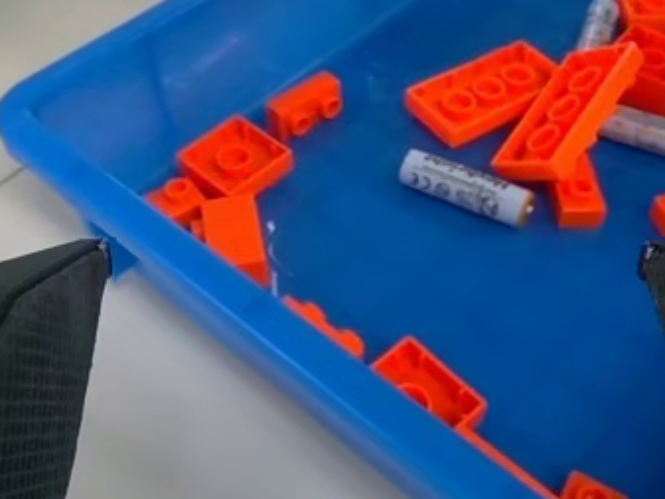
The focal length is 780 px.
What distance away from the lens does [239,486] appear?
7.99 inches

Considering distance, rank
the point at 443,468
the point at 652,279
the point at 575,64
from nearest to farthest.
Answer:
the point at 652,279
the point at 443,468
the point at 575,64

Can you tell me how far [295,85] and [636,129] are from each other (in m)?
0.126

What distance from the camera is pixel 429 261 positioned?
0.815ft

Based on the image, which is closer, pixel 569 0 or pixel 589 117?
pixel 589 117

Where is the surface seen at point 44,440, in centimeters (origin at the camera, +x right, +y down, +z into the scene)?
(-2.9, 2.0, 7.9)

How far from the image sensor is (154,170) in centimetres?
26.7

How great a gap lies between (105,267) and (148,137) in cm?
16.8

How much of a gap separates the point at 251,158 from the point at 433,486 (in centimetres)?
14.1

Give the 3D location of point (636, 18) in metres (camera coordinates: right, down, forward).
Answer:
(0.123, -0.093, 0.312)

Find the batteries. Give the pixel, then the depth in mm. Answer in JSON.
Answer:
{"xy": [466, 182], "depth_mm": 254}

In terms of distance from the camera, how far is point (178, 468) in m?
0.206

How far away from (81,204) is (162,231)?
0.027 m

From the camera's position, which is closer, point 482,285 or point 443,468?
point 443,468

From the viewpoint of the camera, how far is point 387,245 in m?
0.252

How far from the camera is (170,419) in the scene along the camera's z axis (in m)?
0.214

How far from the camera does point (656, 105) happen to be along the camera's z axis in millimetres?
282

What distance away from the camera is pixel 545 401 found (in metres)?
0.216
